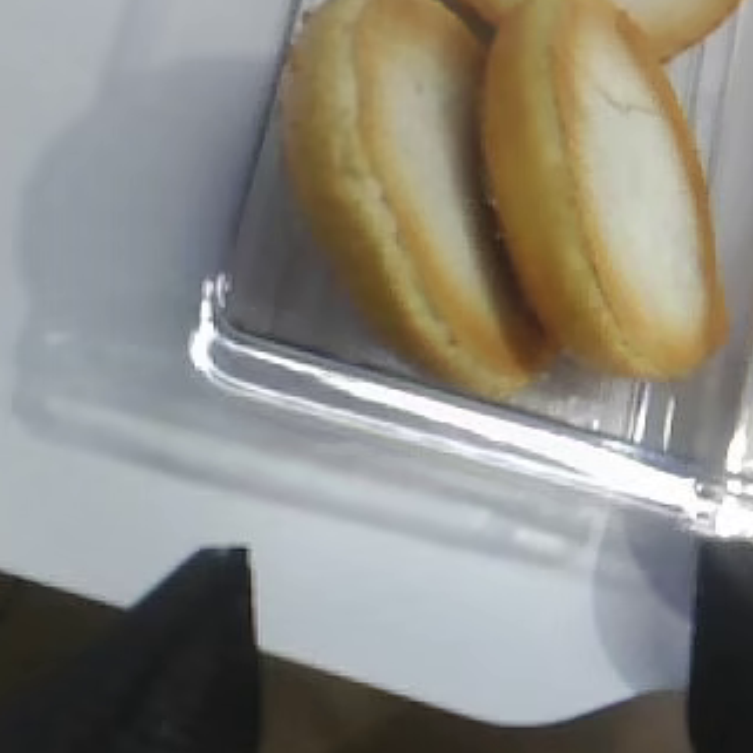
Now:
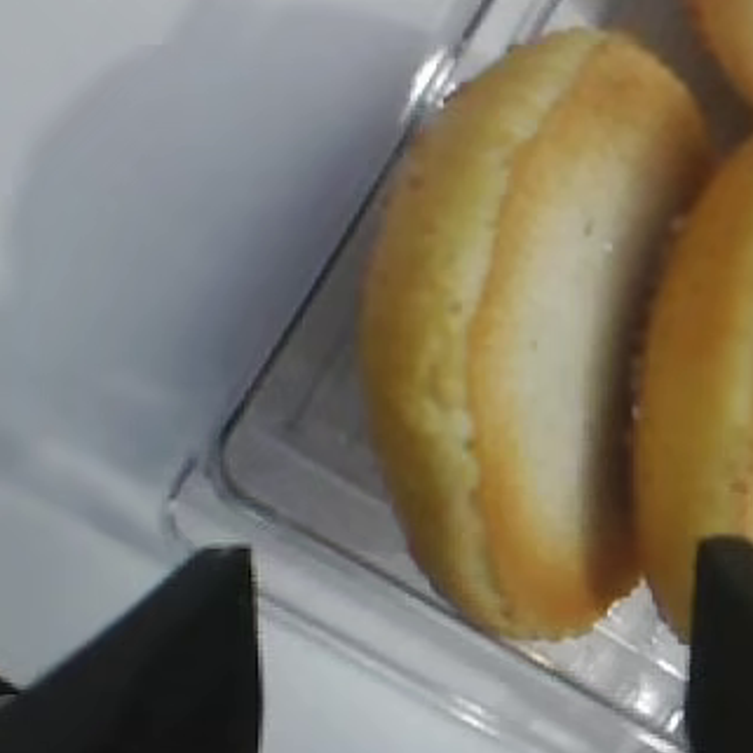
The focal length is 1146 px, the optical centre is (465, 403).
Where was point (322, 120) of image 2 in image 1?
[215, 131]
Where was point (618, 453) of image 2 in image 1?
[494, 246]
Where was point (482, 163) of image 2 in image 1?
[332, 36]
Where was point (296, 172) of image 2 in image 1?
[207, 171]
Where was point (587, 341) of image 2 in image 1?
[443, 161]
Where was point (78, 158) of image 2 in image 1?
[48, 198]
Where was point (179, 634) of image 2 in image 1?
on the gripper
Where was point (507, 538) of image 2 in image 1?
[431, 275]
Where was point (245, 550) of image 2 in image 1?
on the gripper
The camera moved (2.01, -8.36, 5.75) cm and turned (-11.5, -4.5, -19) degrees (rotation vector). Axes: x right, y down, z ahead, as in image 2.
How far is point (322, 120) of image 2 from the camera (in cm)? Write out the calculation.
Match in image 1: (215, 131)
Lens distortion: small
Corrected for the turn = (215, 131) rotated by (11.5, 4.5, 19) degrees = (439, -177)
Disparity in y = -177 - 120 = -297 px
Pixels from centre = -177 - 403 = -580 px
Depth = (focal length * move down - pixels from centre * move ahead) / disparity = (1146 * (-8.36) - (-580) * 5.75) / (-297) = (-9580.56 - (-3335)) / (-297) = -6245.56 / (-297) = 21.0 cm
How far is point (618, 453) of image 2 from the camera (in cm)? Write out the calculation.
Match in image 1: (494, 246)
Lens distortion: small
Corrected for the turn = (494, 246) rotated by (11.5, 4.5, 19) degrees = (678, 39)
Disparity in y = 39 - 453 = -414 px
Pixels from centre = 39 - 403 = -364 px
Depth = (focal length * move down - pixels from centre * move ahead) / disparity = (1146 * (-8.36) - (-364) * 5.75) / (-414) = (-9580.56 - (-2093)) / (-414) = -7487.56 / (-414) = 18.1 cm
